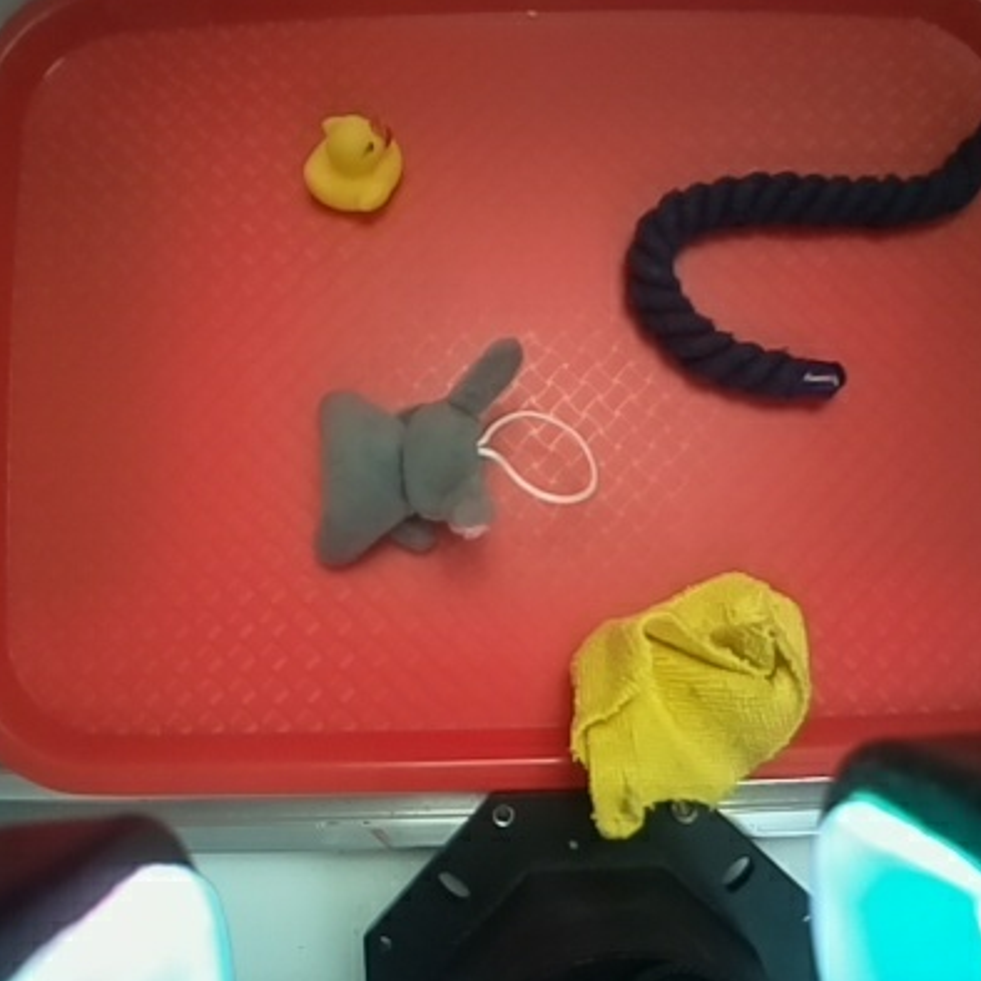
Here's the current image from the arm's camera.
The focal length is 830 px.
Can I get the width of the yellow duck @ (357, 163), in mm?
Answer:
30
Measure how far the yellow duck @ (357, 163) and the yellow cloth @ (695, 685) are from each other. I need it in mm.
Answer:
212
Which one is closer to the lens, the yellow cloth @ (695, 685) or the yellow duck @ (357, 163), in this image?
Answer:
yellow cloth
